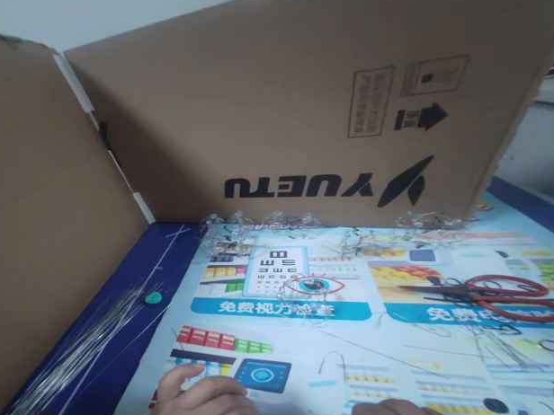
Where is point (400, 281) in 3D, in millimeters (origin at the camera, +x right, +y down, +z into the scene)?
(178, 147, 445)

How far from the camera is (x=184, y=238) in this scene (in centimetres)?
61.5

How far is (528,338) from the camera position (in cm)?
34.3

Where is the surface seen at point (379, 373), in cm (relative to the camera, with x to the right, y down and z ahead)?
(11.0, 23.5, 29.2)

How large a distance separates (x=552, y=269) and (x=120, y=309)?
638 mm

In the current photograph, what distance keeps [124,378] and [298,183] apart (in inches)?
19.71

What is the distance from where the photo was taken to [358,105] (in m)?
0.491

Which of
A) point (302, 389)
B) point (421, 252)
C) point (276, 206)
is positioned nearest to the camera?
point (302, 389)

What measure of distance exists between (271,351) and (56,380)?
27.7 cm

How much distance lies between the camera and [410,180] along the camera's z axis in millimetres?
548

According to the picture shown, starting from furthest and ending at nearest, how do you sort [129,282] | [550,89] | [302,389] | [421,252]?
[550,89] > [421,252] > [129,282] > [302,389]

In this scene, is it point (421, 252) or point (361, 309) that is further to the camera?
point (421, 252)

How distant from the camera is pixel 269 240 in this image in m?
0.575

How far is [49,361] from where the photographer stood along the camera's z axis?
286 millimetres

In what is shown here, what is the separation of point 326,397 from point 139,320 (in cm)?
28.2

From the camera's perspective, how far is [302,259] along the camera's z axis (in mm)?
506

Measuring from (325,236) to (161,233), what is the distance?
1.221 ft

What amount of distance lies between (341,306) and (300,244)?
0.192 m

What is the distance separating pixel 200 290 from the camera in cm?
42.9

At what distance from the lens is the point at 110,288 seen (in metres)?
0.440

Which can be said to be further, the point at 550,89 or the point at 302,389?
the point at 550,89

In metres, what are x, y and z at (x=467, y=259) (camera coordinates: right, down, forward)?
(0.284, 0.111, 0.491)

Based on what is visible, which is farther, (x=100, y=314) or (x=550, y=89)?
(x=550, y=89)
